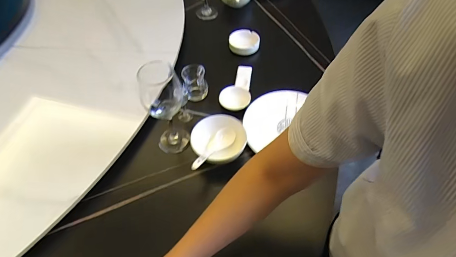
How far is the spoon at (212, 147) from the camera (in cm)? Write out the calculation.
Opposite edges: (191, 166), (236, 134)
Physical span parallel to the image plane ~ 11.1 cm
Span in pixels = sqrt((236 - 191)**2 + (166 - 134)**2) = 55 px
Focal length ~ 300 px
Distance = focal length * physical span / span in pixels = 300 * 11.1 / 55 = 60.5 cm
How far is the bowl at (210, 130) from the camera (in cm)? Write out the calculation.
Opposite edges: (190, 138), (247, 138)
Physical span parallel to the image plane ~ 11.8 cm
Span in pixels = 247 - 190 = 57 px
Distance = focal length * physical span / span in pixels = 300 * 11.8 / 57 = 62.1 cm
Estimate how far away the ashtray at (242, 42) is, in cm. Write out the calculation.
Opposite edges: (228, 42), (260, 42)
Physical span parallel to the image plane ~ 9.0 cm
Span in pixels = 260 - 228 = 32 px
Distance = focal length * physical span / span in pixels = 300 * 9.0 / 32 = 84.4 cm
